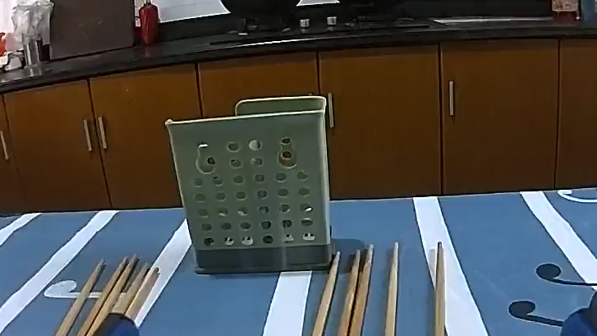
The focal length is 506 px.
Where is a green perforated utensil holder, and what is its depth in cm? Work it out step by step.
Location: (257, 187)
Opposite edges: (180, 193), (329, 181)
Size in the image = sqrt((329 - 180)^2 + (193 - 181)^2) = 149 px
Actual size ≈ 13.0 cm
Distance = focal length * actual size / size in the image = 506 * 13.0 / 149 = 44.1 cm
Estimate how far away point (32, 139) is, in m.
1.513
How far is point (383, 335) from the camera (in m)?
0.348
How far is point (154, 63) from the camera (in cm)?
147.6
